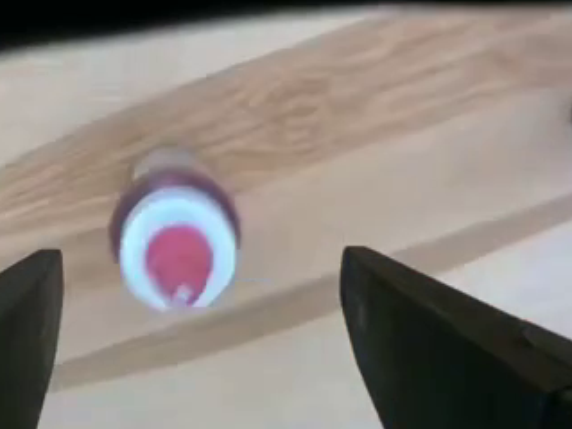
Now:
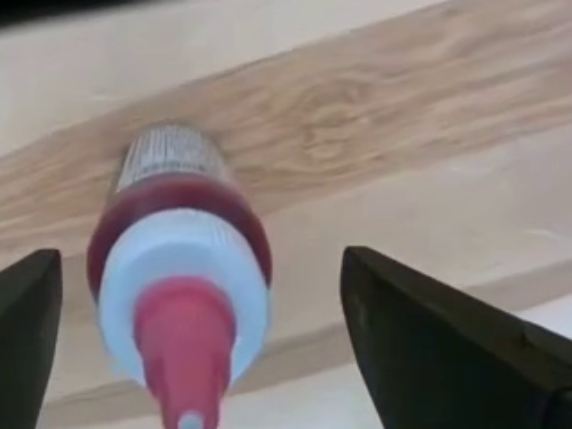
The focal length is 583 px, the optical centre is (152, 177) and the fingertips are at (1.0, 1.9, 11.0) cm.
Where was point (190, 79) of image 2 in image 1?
[186, 82]
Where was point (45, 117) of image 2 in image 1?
[71, 115]
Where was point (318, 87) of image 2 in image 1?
[285, 84]
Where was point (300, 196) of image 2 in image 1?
[275, 173]
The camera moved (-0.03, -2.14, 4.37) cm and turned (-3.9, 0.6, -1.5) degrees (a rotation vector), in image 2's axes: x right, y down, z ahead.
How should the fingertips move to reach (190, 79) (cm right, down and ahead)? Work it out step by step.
Same point in image 1: (186, 82)
Lens distortion: small
Without the rotation = (186, 82) rotated by (3.9, -0.6, 1.5) degrees = (183, 42)
Parallax in y = 42 - 79 = -37 px
Pixels from centre = 42 - 177 = -135 px
Depth = (focal length * move down - pixels from centre * move ahead) / parallax = (583 * (-2.14) - (-135) * 4.37) / (-37) = (-1247.62 - (-589.95)) / (-37) = -657.67 / (-37) = 17.8 cm
Right of the camera = (x - centre x) * depth / focal length = (190 - 152) * 17.8 / 583 = 1.2 cm
Down from the camera = (y - centre y) * depth / focal length = (79 - 177) * 17.8 / 583 = -3.0 cm
Offset = (right, down, depth) - fingertips = (1.2, -3.0, 17.8) - (1.0, 1.9, 11.0) = (0.2, -4.9, 6.8) cm
Would closing now pinch that exact spot? no
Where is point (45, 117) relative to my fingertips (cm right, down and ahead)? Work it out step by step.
Same point in image 1: (71, 115)
Lens distortion: small
Without the rotation = (71, 115) rotated by (3.9, -0.6, 1.5) degrees = (66, 72)
Parallax in y = 72 - 117 = -45 px
Pixels from centre = 72 - 177 = -105 px
Depth = (focal length * move down - pixels from centre * move ahead) / parallax = (583 * (-2.14) - (-105) * 4.37) / (-45) = (-1247.62 - (-458.85)) / (-45) = -788.77 / (-45) = 17.5 cm
Right of the camera = (x - centre x) * depth / focal length = (45 - 152) * 17.5 / 583 = -3.2 cm
Down from the camera = (y - centre y) * depth / focal length = (117 - 177) * 17.5 / 583 = -1.8 cm
Offset = (right, down, depth) - fingertips = (-3.2, -1.8, 17.5) - (1.0, 1.9, 11.0) = (-4.2, -3.7, 6.5) cm
Would closing now pinch that exact spot? no
